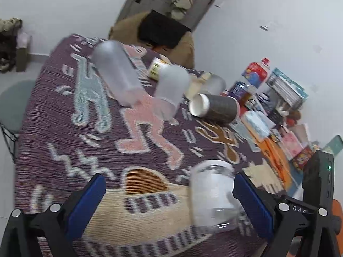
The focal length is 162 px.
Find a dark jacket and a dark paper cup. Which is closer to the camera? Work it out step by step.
Dark jacket: at (161, 29), depth ~ 91.3 cm
Dark paper cup: at (215, 109), depth ~ 42.0 cm
Compare the depths: 42.0 < 91.3
Closer: dark paper cup
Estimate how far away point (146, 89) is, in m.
0.413
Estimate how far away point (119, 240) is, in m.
0.150
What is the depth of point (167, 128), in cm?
34.5
